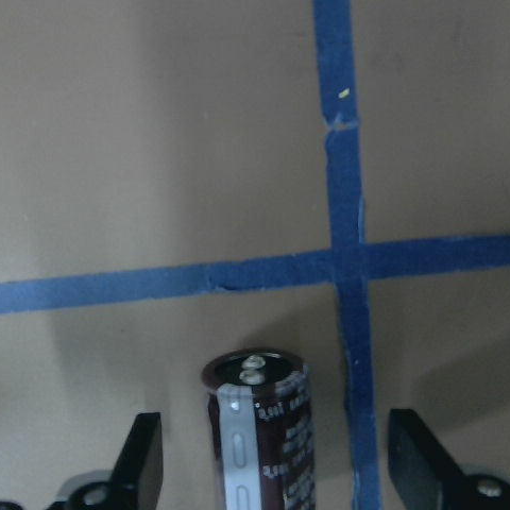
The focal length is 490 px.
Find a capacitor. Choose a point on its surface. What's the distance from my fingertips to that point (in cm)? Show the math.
Where the fingertips would meet: at (272, 433), depth ≈ 16.0 cm
Capacitor: at (258, 387), depth ≈ 12.7 cm
Forward = object depth - fingertip depth = 12.7 - 16.0 = -3.3 cm
Right of the fingertips ≈ -0.6 cm
Down from the fingertips ≈ -2.4 cm
Total distance = √(forward² + right² + down²) = √((-3.3)² + (-0.6)² + (-2.4)²) = 4.1 cm
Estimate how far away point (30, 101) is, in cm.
14.1
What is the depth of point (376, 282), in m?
0.15
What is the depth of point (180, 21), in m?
0.14
